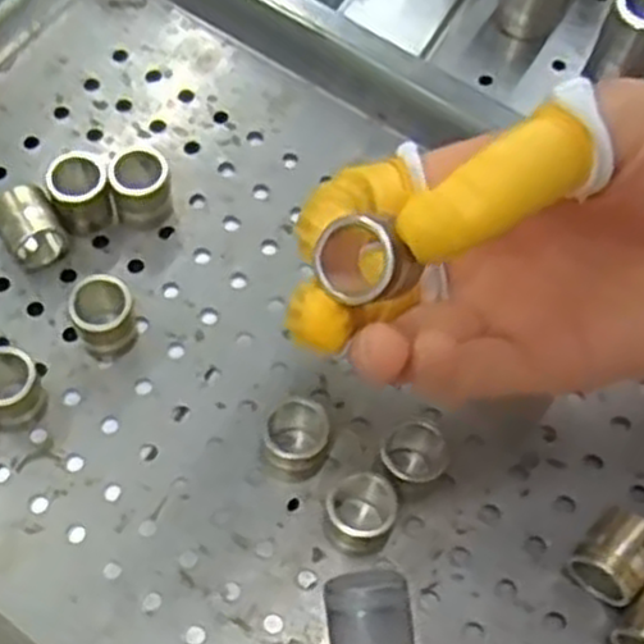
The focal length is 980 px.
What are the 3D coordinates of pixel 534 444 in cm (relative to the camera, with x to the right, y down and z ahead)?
(6.6, 3.9, 31.0)

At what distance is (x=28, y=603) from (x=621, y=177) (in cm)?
19.5

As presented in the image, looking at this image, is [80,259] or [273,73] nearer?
[80,259]

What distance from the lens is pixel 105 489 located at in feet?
0.96

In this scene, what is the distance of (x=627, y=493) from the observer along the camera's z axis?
304mm

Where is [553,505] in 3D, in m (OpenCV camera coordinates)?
(0.070, 0.056, 0.301)

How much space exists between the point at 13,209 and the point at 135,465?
9.6cm

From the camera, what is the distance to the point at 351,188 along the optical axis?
0.857 feet

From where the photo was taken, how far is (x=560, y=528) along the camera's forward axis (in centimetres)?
29.6

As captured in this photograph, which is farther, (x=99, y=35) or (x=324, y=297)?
(x=99, y=35)

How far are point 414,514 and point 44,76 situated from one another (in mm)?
214

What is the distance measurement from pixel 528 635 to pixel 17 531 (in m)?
0.15

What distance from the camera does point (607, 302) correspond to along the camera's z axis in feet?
0.83

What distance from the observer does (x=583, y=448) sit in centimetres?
31.1

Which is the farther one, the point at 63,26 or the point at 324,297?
the point at 63,26

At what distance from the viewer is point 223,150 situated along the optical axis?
35.9 cm

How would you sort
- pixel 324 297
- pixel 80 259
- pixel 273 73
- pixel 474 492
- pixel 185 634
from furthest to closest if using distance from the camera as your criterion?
pixel 273 73 → pixel 80 259 → pixel 474 492 → pixel 185 634 → pixel 324 297

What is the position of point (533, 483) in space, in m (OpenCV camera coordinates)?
(0.064, 0.050, 0.304)

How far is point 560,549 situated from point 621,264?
8.9 centimetres

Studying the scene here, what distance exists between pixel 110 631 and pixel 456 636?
0.328 feet

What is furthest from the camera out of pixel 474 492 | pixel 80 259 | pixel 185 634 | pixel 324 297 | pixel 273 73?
pixel 273 73

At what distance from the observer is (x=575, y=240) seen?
0.852 feet

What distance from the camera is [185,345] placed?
1.049 feet
